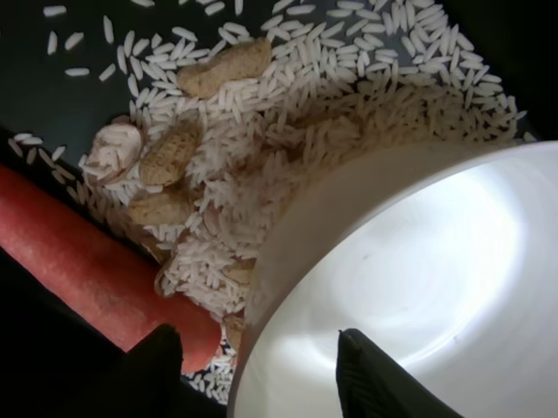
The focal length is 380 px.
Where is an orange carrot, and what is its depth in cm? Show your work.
Location: (90, 271)
Edges: (24, 266), (70, 209)
Size in the image = √((70 − 24)² + (266 − 209)²) = 73 px
True size ≈ 2.2 cm
Depth = focal length × true size ÷ size in the image = 380 × 2.2 ÷ 73 = 11.5 cm
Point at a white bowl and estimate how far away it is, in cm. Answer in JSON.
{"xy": [451, 251], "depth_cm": 12.7}
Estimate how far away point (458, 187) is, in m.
0.117
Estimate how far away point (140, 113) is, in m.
0.115
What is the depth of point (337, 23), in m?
0.104
